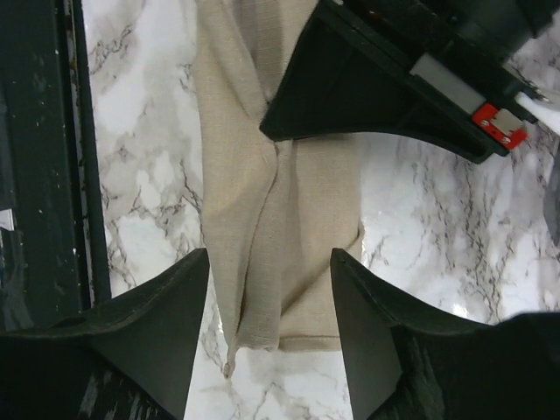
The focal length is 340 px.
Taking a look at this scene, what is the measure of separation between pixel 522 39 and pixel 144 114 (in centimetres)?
20.9

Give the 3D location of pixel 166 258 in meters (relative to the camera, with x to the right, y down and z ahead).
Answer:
(-0.083, 0.034, 0.247)

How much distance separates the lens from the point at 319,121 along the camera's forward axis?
185mm

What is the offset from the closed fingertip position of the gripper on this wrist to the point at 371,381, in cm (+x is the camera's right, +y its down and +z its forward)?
(2.8, 2.2, -6.5)

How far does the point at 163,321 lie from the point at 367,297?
0.181 feet

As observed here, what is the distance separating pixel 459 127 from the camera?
0.138 metres

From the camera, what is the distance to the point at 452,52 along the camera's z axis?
124mm

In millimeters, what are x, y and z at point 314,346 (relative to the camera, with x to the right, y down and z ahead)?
(22, 93, 238)

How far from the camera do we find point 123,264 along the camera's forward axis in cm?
25.0

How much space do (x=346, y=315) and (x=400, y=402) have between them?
4.6 centimetres

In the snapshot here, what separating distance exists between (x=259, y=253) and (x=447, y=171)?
0.433 ft

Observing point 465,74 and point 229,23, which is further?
point 229,23

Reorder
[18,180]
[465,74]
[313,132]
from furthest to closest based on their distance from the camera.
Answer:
[18,180], [313,132], [465,74]

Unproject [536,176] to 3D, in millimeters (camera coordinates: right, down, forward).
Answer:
(162, -23, 216)

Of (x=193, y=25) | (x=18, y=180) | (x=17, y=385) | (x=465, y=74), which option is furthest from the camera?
(x=18, y=180)

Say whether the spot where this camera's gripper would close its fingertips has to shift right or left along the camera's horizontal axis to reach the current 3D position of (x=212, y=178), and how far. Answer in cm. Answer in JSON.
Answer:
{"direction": "left", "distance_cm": 3.8}

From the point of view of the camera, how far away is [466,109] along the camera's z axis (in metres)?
0.133

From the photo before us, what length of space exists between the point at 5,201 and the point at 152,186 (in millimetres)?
113

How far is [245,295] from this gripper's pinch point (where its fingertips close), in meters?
0.087

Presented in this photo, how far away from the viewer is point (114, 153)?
0.236 m

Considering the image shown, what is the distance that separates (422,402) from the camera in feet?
0.198

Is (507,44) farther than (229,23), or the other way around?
(229,23)

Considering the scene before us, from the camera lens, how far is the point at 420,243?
0.230 meters

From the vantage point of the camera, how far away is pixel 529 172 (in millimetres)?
216

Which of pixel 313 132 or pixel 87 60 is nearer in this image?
pixel 313 132

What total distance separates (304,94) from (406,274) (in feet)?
0.456

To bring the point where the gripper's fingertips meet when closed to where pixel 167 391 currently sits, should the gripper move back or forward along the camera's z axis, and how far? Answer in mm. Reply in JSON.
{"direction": "back", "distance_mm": 53}
